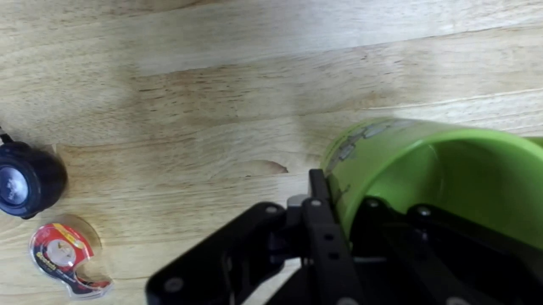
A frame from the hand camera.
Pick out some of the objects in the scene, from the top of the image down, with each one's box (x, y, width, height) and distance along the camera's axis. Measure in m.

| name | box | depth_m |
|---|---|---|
| black tape measure | [0, 128, 67, 91] | 0.276 |
| clear tape dispenser | [29, 215, 83, 84] | 0.309 |

